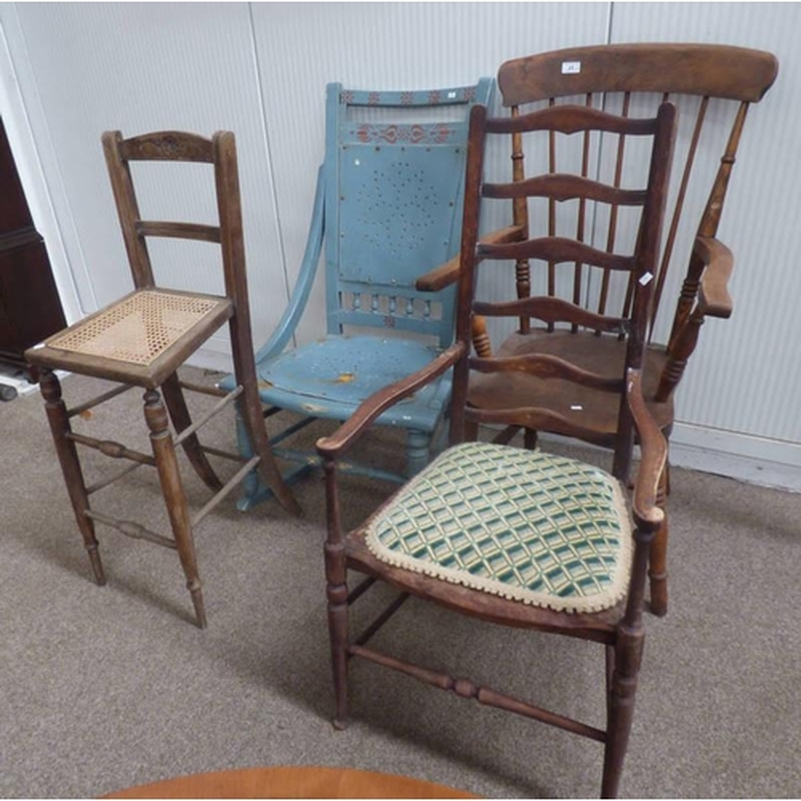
the depth at the blue painted rocking chair at (374, 268)?
A. 547 centimetres
B. 845 centimetres
C. 354 centimetres
D. 229 centimetres
D
The wooden chair back at (561, 257) to the upholstered seat cushion at (513, 526), how far?
A. 77 centimetres
B. 48 centimetres
B
Is the wooden chair back at (561, 257) farther from the camera than the spot at (771, 218)?
A. No
B. Yes
A
What is the distance between the camera and the upholstered seat cushion at (513, 526)?
A. 33 centimetres
B. 56 centimetres
C. 95 centimetres
D. 160 centimetres
D
Tell me the distance from the viewpoint to the spot at (7, 614).
A. 765 centimetres
B. 205 centimetres
C. 318 centimetres
D. 493 centimetres
B
From this vantage point, how far off is the tall caned stool at (161, 353)?
A. 369 centimetres
B. 741 centimetres
C. 91 centimetres
D. 184 centimetres
D
how far away is the spot at (71, 119) from the camera in this shot
A. 280 centimetres
B. 158 centimetres
C. 498 centimetres
A
Tell me the distance from the viewpoint to the spot at (236, 269).
A. 332 centimetres
B. 193 centimetres
B
